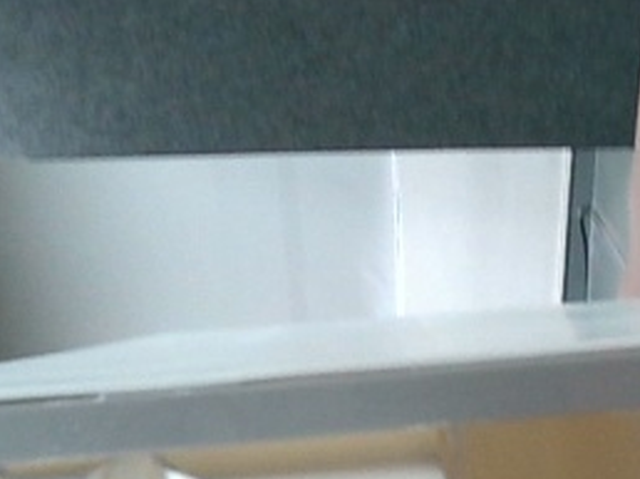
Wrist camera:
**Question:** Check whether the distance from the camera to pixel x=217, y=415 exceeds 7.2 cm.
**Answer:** Yes.

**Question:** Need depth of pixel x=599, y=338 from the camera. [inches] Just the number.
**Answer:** 6.9

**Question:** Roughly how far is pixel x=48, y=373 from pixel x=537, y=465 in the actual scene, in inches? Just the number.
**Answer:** 4.5

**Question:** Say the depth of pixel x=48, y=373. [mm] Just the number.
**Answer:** 233

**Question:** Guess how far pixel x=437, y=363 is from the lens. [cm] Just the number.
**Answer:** 16.7

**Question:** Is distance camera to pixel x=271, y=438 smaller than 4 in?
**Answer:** No.

